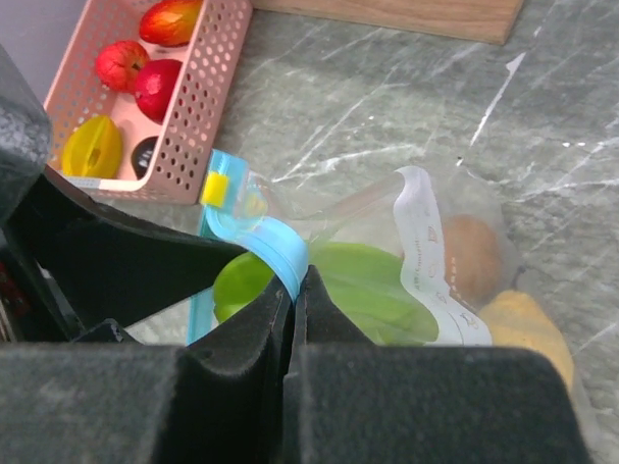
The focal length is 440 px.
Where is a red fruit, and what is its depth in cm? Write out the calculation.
Position in the image: (159, 73)
Opposite edges: (145, 114), (163, 59)
Span in pixels = √((163 - 145)² + (114 - 59)²) = 58 px
Physical span ≈ 6.4 cm
Distance = focal length · physical span / span in pixels = 440 · 6.4 / 58 = 48.6 cm
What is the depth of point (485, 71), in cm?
40.5
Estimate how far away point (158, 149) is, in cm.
42.4
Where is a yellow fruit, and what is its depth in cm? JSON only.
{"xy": [519, 306], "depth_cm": 32.1}
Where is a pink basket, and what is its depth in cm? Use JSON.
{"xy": [81, 99], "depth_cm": 56.0}
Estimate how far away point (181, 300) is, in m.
0.204
